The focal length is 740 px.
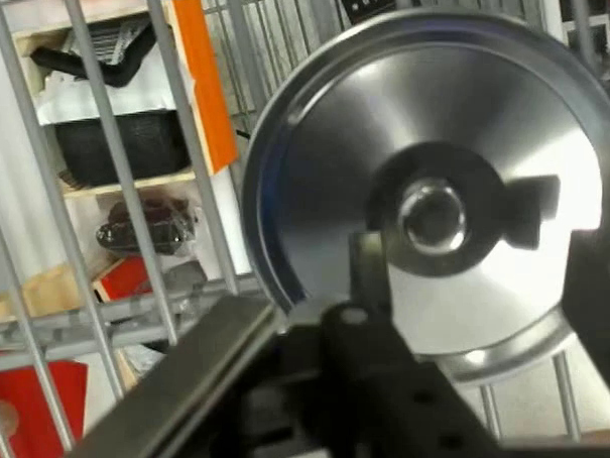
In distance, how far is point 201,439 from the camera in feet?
0.348

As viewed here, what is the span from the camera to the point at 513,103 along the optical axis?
19.1cm

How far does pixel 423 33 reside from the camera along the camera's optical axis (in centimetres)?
19.1

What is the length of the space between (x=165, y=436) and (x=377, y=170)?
112mm

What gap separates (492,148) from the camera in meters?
0.193

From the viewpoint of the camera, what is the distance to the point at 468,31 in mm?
190

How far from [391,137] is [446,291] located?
45 mm

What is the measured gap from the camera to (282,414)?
0.100 metres

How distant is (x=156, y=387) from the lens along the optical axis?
0.110 meters

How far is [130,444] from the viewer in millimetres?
98

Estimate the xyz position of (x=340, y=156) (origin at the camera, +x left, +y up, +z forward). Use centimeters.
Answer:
(-1.0, 1.9, 19.8)

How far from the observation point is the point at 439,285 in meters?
0.201

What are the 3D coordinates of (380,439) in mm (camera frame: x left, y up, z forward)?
(-9, -26, 92)

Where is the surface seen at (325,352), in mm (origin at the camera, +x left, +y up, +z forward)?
(-3, -20, 118)
